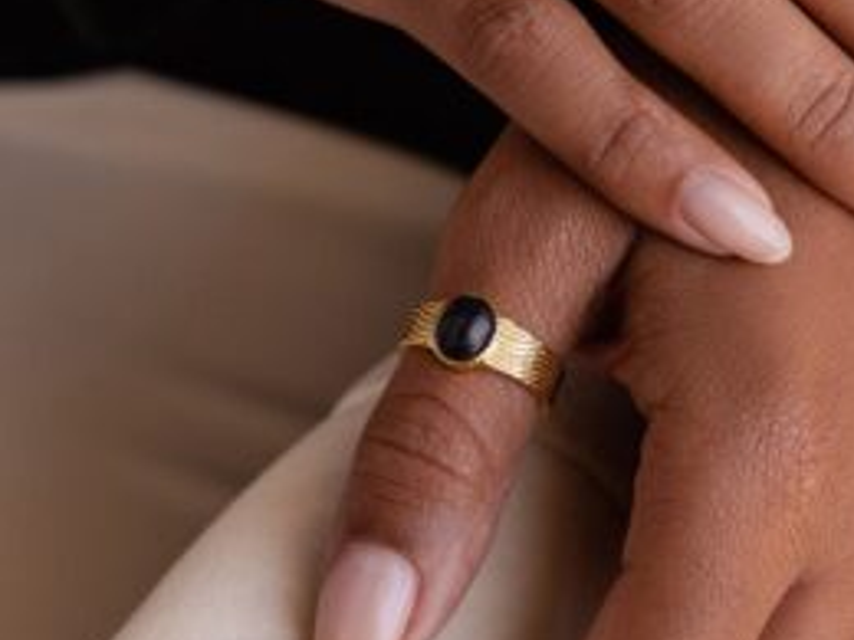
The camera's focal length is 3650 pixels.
How much does the gold ring band at x=484, y=342 measure along its longest side? Use centimetres. A rough figure will do.
2 cm

